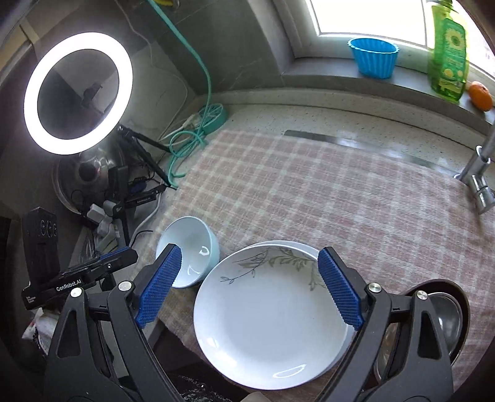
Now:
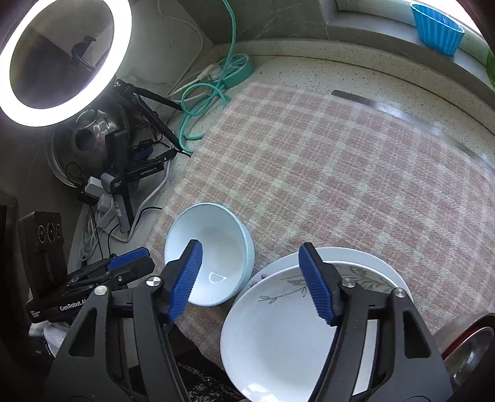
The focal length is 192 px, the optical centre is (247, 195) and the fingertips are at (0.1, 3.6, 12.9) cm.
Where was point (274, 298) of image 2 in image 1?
[233, 279]
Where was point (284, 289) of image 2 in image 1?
[238, 271]
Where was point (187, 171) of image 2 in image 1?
[174, 200]
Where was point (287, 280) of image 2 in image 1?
[237, 263]
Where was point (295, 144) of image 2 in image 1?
[251, 175]
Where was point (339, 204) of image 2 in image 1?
[281, 213]
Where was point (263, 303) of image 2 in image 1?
[224, 283]
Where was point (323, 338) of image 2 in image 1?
[273, 308]
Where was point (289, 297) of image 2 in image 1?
[243, 277]
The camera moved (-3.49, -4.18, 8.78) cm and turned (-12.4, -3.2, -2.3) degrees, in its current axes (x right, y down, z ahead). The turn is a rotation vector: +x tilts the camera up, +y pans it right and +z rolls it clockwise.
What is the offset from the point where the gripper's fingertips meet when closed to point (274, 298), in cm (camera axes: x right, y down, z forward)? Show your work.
In image 1: (233, 279)
Lens distortion: too large to triangulate
Estimated depth ≈ 16.1 cm
Right of the camera ≈ 2.6 cm
Down from the camera ≈ 9.7 cm
Offset = (right, down, depth) - fingertips = (2.6, 9.7, 16.1) - (0.1, 3.6, 12.9) = (2.5, 6.1, 3.2) cm
If I closed now, would that point be between the fingertips? no
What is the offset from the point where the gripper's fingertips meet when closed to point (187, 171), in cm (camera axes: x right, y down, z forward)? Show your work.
In image 1: (174, 200)
Lens distortion: too large to triangulate
Estimated depth ≈ 31.2 cm
Right of the camera ≈ -10.3 cm
Down from the camera ≈ -4.2 cm
Offset = (right, down, depth) - fingertips = (-10.3, -4.2, 31.2) - (0.1, 3.6, 12.9) = (-10.4, -7.8, 18.3) cm
If I closed now, would that point be between the fingertips? no
